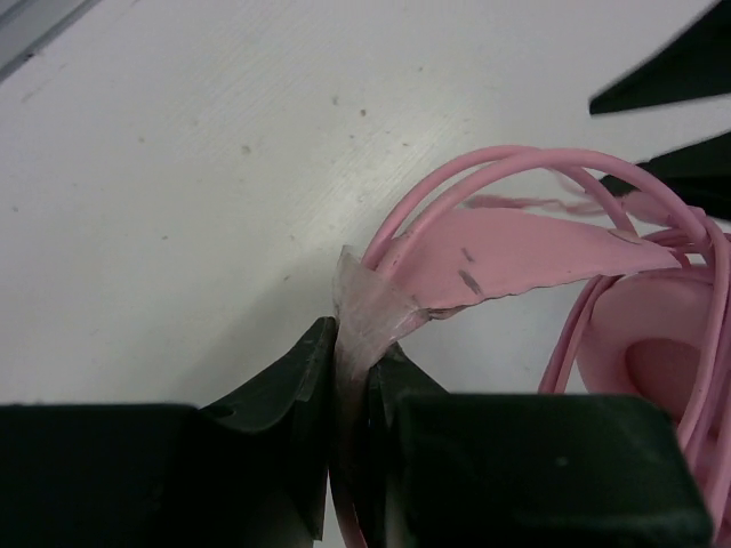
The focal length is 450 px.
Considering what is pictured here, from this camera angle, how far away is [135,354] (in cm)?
35.6

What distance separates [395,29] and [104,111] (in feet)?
0.851

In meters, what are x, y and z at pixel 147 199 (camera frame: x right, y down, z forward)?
(-0.178, -0.065, 0.359)

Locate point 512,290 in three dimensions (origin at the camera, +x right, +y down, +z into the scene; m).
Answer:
(0.036, 0.003, 0.112)

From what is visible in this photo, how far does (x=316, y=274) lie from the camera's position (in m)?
0.388

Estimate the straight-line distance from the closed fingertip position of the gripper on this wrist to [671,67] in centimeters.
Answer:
18.6

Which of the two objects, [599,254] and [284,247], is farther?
[284,247]

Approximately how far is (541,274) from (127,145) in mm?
355

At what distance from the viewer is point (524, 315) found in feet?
1.417

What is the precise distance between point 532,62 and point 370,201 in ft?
0.717

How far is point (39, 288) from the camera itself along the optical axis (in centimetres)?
34.1

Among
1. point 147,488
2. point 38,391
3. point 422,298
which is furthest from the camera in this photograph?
point 38,391

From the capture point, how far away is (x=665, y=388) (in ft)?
0.598

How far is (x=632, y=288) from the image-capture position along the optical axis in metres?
0.177

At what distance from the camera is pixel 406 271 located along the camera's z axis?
4.76 inches

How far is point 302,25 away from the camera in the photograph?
38.6 cm

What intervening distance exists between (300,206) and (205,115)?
108 millimetres

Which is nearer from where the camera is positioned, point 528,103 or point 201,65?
point 201,65

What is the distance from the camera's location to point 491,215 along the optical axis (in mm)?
131

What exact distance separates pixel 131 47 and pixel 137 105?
4.8 centimetres

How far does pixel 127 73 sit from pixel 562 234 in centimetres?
37.2

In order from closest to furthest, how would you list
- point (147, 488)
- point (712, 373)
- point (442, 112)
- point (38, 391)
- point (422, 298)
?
point (147, 488) → point (422, 298) → point (712, 373) → point (38, 391) → point (442, 112)

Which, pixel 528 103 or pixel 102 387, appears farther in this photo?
pixel 528 103

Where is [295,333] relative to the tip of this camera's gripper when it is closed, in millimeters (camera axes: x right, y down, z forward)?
(-57, 30, 234)

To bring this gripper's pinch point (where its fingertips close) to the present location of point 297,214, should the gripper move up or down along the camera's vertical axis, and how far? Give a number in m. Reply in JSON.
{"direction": "up", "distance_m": 0.073}

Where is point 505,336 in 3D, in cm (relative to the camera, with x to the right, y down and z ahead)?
(13.1, 5.4, 42.7)

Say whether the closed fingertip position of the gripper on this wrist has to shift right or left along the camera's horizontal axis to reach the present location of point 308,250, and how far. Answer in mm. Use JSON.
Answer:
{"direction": "left", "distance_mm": 46}
